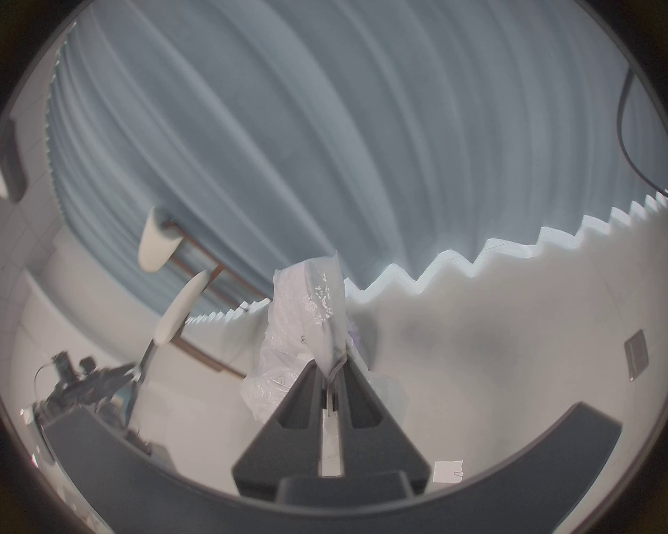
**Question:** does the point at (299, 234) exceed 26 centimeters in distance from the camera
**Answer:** Yep.

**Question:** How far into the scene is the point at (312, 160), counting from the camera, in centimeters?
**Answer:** 42.7 centimeters.

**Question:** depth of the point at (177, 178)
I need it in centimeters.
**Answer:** 47.7 centimeters.

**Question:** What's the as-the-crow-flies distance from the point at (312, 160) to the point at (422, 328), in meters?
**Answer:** 0.570 meters.

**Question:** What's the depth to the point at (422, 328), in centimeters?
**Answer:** 50.2 centimeters.

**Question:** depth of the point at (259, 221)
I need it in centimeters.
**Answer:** 53.2 centimeters.

